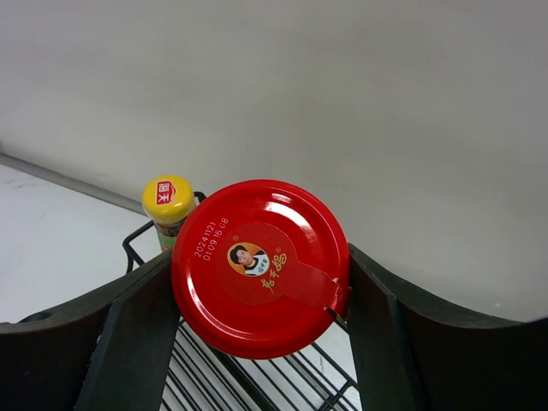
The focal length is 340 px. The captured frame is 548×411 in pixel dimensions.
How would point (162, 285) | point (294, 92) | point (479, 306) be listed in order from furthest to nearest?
point (479, 306), point (294, 92), point (162, 285)

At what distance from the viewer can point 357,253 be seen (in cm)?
12.7

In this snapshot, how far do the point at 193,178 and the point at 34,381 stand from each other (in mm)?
465

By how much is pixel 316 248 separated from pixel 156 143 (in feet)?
1.341

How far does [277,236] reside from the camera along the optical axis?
0.401 ft

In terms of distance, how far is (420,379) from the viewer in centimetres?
6.4

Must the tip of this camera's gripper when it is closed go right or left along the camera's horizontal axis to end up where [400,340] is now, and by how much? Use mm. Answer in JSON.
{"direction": "right", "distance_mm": 32}

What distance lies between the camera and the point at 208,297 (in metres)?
0.115

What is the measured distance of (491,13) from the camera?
0.223m

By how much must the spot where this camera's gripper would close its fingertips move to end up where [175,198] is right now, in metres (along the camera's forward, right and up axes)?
(0.066, -0.058, 0.025)

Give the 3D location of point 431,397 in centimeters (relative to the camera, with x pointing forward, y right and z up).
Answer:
(6.4, 3.0, -3.6)

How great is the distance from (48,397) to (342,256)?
0.090m

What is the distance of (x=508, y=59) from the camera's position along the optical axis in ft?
0.786

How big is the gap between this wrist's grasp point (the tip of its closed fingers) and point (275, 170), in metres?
0.286

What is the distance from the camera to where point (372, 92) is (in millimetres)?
298

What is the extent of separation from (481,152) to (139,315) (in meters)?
0.319

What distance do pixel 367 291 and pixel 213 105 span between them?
1.075ft

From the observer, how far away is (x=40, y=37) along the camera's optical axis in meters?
0.391

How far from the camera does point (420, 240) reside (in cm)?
43.1

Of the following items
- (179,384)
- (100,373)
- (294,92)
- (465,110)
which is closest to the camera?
(100,373)

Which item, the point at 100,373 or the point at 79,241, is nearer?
the point at 100,373

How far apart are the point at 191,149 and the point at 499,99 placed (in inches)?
13.69

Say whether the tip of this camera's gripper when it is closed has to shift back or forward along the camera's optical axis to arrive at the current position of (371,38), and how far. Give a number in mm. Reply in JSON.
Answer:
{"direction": "forward", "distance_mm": 114}

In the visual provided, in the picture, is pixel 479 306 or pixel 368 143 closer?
pixel 368 143

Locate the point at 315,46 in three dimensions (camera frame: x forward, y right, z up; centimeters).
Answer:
(28.4, 3.4, 13.6)

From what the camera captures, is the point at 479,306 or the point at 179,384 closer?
the point at 179,384

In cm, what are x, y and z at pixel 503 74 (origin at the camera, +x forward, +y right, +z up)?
(24.8, 16.9, 9.9)
